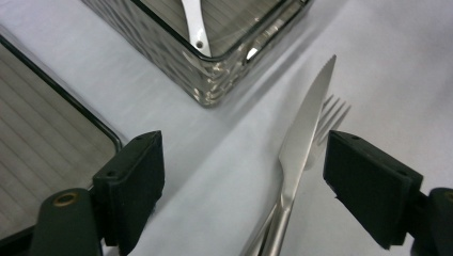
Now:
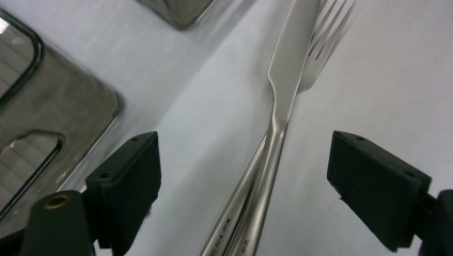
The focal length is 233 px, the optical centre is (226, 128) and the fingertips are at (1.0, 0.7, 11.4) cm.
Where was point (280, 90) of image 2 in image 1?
[288, 167]
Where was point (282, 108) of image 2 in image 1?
[289, 184]
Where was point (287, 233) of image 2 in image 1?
out of view
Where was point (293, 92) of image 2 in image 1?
[299, 170]
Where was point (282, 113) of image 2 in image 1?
[289, 189]
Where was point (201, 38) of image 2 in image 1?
[222, 116]
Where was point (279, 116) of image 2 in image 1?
[285, 192]
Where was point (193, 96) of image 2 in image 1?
[213, 167]
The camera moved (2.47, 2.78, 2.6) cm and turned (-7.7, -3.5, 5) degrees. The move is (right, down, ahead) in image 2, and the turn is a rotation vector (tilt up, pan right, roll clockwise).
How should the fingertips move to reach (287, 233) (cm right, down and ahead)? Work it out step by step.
Match in image 1: out of view, so can't triangulate
Depth ≈ 14.5 cm
Right of the camera = (x − centre x) × depth / focal length = (287 − 226) × 14.5 / 233 = 3.8 cm
Down from the camera = (y − centre y) × depth / focal length = (233 − 128) × 14.5 / 233 = 6.5 cm
From the fingertips = (right, down, depth) − fingertips = (3.8, 6.5, 14.5) − (1.0, 0.7, 11.4) = (2.8, 5.8, 3.1) cm
Between the fingers? no
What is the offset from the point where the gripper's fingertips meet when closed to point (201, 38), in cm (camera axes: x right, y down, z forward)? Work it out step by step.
Match in image 1: (222, 116)
Lens distortion: small
With the camera's turn undone = (222, 116) rotated by (7.7, 3.5, -5) degrees = (234, 84)
Disparity in y = 84 − 38 = 46 px
Pixels from centre = 84 − 128 = -44 px
Depth = (focal length × move down − pixels from centre × move ahead) / disparity = (233 × 2.78 − (-44) × 2.6) / 46 = (647.74 − (-114.4)) / 46 = 762.14 / 46 = 16.6 cm
Right of the camera = (x − centre x) × depth / focal length = (201 − 226) × 16.6 / 233 = -1.8 cm
Down from the camera = (y − centre y) × depth / focal length = (38 − 128) × 16.6 / 233 = -6.4 cm
From the fingertips = (right, down, depth) − fingertips = (-1.8, -6.4, 16.6) − (1.0, 0.7, 11.4) = (-2.8, -7.1, 5.2) cm
Between the fingers? no
